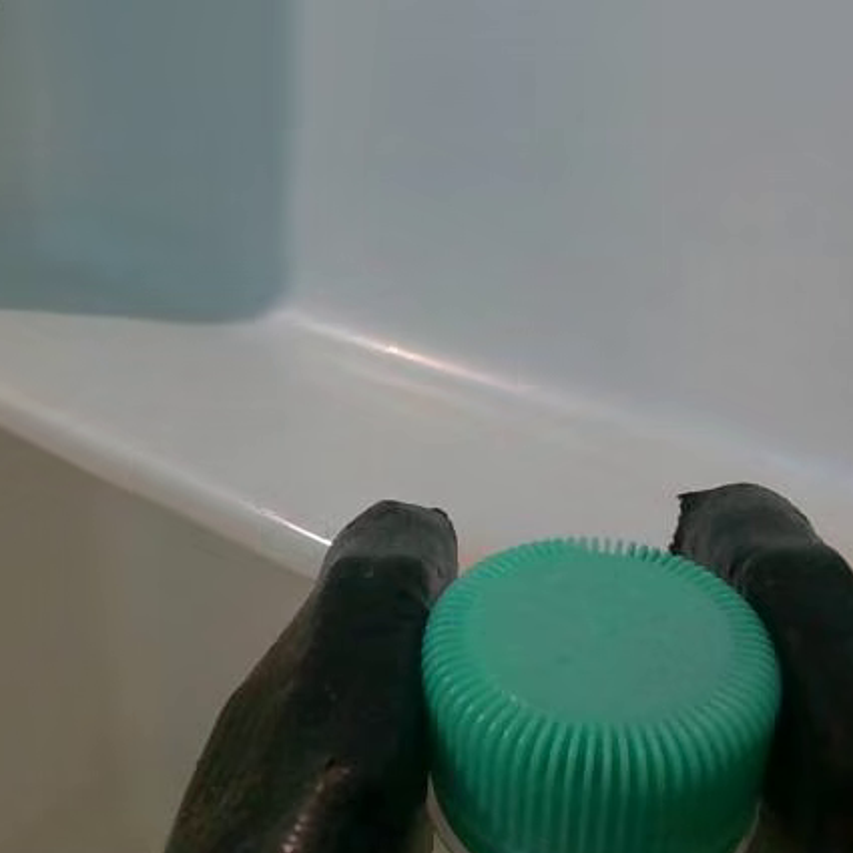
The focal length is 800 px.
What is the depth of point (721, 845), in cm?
6.5
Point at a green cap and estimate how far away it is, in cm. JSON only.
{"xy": [605, 687], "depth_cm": 6.5}
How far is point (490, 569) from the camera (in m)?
0.077
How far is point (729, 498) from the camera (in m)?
0.093
